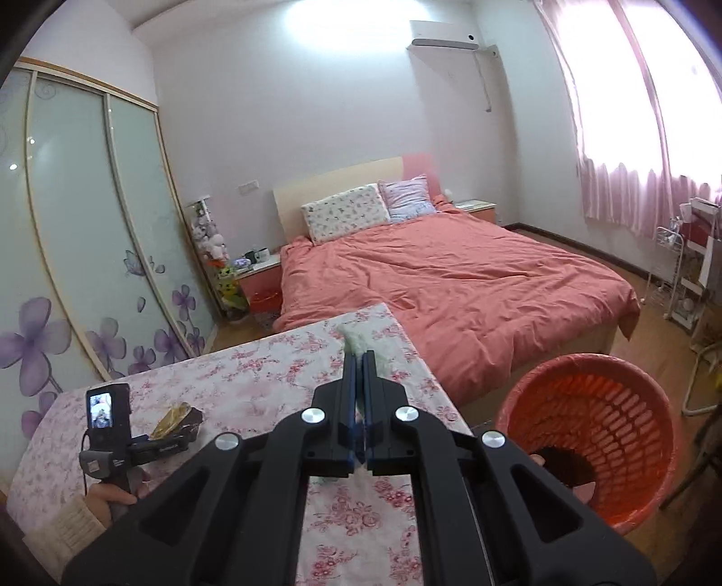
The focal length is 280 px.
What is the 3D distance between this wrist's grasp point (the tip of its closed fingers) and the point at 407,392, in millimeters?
249

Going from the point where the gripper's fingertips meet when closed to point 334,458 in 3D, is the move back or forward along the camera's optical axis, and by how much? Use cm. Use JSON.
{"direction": "back", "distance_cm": 6.2}

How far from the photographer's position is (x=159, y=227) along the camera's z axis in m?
1.689

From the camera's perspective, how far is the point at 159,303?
154.9 cm

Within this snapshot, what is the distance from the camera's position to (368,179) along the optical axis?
7.573 ft

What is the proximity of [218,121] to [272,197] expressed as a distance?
3.077 ft

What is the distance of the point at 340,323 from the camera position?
0.553m

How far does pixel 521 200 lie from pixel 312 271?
2594mm

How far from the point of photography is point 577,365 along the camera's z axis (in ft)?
0.990

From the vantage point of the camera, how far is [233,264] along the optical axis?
2247 millimetres

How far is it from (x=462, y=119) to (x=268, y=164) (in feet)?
6.555

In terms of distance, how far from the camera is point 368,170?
229.3 cm

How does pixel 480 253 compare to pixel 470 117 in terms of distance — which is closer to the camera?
pixel 480 253

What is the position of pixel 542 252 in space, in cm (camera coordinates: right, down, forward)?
(93.1, -21.4, 118.4)

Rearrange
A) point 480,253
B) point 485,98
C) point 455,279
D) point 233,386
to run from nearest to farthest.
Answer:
point 233,386, point 455,279, point 480,253, point 485,98

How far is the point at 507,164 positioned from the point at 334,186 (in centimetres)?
202.4

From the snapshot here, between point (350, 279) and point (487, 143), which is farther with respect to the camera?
point (487, 143)

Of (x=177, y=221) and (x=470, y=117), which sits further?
(x=470, y=117)

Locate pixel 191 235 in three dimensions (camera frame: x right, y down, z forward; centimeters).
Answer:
(-155.6, -54.2, 218.8)

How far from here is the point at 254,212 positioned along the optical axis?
2302 mm

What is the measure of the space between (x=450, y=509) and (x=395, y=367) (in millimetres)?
365

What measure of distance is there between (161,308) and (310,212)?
1.386 metres

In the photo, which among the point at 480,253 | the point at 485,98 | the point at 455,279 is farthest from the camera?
the point at 485,98

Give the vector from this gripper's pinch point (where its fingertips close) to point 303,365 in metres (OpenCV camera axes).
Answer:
(-0.096, 0.084, 0.326)

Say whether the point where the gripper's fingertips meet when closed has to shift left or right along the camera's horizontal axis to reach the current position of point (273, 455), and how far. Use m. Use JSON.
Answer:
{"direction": "left", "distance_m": 0.025}

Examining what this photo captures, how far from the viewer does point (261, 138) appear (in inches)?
81.15

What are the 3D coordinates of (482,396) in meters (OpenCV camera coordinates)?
(0.350, 0.291, 0.700)
